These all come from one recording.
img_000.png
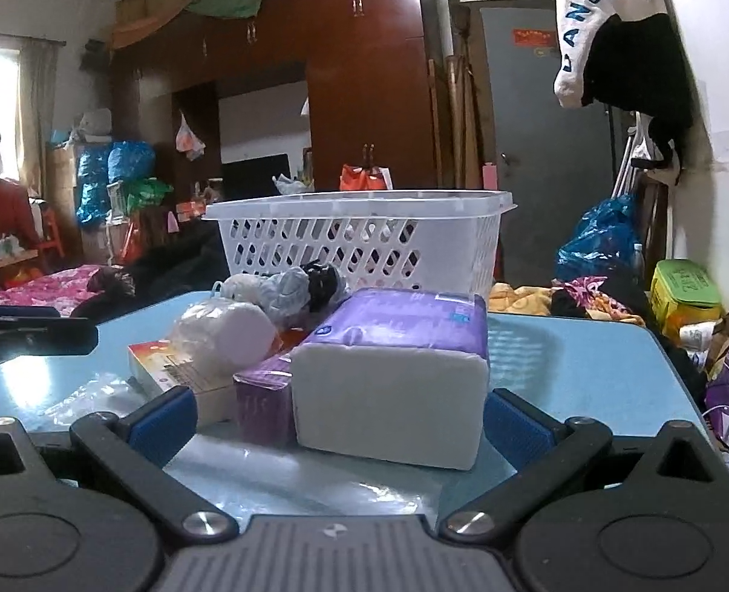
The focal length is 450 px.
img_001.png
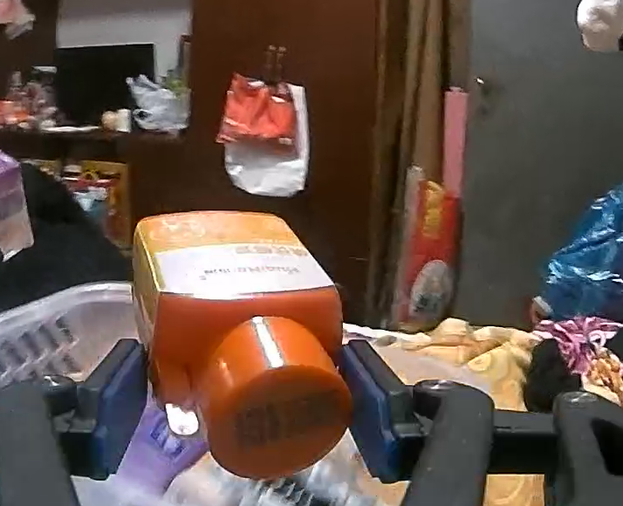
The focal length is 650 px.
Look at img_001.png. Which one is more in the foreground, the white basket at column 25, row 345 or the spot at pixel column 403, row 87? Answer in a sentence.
Looking at the white basket at column 25, row 345 and the spot at pixel column 403, row 87, the camera sits closer to the white basket at column 25, row 345.
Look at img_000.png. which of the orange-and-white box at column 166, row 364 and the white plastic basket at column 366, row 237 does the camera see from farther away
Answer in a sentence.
Looking at the orange-and-white box at column 166, row 364 and the white plastic basket at column 366, row 237, the one further back is the white plastic basket.
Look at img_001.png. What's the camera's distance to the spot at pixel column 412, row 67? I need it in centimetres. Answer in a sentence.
Measured from the camera, the spot at pixel column 412, row 67 is 260.9 centimetres away.
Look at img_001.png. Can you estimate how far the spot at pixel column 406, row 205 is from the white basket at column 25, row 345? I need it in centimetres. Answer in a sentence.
The distance from the white basket at column 25, row 345 to the spot at pixel column 406, row 205 is 233.1 centimetres.
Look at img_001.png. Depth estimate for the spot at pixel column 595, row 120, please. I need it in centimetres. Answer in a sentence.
The depth of the spot at pixel column 595, row 120 is 246.5 centimetres.
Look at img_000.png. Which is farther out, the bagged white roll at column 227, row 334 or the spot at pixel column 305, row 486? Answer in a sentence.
Out of the bagged white roll at column 227, row 334 and the spot at pixel column 305, row 486, the one further from the camera is the bagged white roll at column 227, row 334.
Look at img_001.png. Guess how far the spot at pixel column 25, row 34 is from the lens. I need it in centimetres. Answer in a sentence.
The depth of the spot at pixel column 25, row 34 is 303.4 centimetres.
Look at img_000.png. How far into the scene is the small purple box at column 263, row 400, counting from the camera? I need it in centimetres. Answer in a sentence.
The estimated depth of the small purple box at column 263, row 400 from the camera is 23.6 centimetres.
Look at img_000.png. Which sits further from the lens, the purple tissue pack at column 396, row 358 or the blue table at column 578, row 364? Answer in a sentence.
Given the blue table at column 578, row 364 and the purple tissue pack at column 396, row 358, the farther one from the lens is the blue table.
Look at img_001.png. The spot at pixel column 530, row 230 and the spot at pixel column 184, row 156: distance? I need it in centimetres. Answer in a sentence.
The estimated distance from the spot at pixel column 184, row 156 to the spot at pixel column 530, row 230 is 147.7 centimetres.
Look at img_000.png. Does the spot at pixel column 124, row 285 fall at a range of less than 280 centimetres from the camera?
yes
